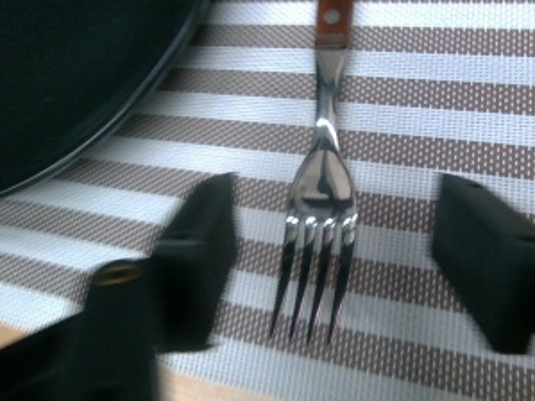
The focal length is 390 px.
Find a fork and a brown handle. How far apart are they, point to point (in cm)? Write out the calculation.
Fork: pixel (321, 210), depth: about 12.2 cm
Brown handle: pixel (330, 0), depth: about 15.3 cm
Offset across the image: about 8.1 cm
Depth offset = 15.3 - 12.2 = 3.1 cm
Distance = sqrt(offset across the image^2 + depth offset^2) = sqrt(8.1^2 + 3.1^2) = 8.7 cm
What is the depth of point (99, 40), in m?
0.17
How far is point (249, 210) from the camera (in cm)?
14.4
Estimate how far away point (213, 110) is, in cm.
16.0
